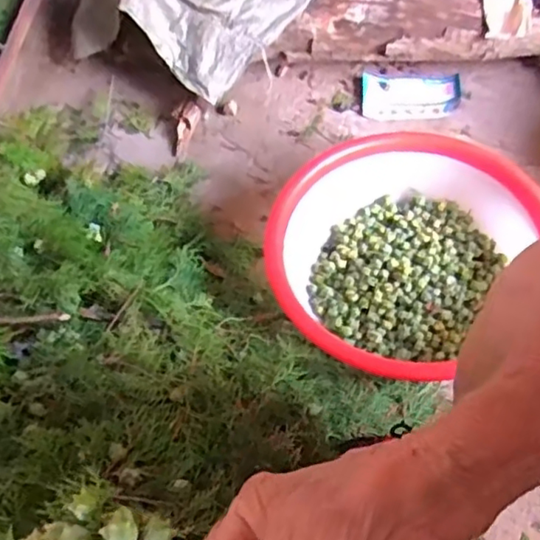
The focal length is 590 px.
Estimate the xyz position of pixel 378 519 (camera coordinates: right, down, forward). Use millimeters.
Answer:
(41, 95, 212)

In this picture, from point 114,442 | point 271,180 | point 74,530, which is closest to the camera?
point 74,530

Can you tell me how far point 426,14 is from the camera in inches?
36.15

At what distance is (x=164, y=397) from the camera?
1.824 ft

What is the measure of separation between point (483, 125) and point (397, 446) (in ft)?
2.796

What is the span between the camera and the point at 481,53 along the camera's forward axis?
93.8cm

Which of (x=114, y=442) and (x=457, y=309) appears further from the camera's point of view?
(x=457, y=309)

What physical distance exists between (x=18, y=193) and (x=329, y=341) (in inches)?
18.70

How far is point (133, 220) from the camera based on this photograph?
2.880 feet

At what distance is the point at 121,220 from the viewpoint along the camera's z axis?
868 mm

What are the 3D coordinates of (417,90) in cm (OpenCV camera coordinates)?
(24.9, -29.6, 100.5)

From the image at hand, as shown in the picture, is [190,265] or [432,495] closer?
[432,495]

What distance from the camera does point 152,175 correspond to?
0.956 meters

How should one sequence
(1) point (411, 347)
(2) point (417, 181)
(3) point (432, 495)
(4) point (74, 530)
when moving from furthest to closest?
1. (2) point (417, 181)
2. (1) point (411, 347)
3. (4) point (74, 530)
4. (3) point (432, 495)

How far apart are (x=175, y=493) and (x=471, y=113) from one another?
77.9cm

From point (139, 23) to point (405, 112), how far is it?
42.3 cm

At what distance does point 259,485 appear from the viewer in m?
0.251

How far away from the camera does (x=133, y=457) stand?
509 mm

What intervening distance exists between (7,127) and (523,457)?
1001mm

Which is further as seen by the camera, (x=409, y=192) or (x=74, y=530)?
(x=409, y=192)

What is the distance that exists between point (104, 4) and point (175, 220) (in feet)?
1.199

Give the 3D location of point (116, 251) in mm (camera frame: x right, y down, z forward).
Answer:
(-204, -21, 837)

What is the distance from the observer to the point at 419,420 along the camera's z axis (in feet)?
2.336
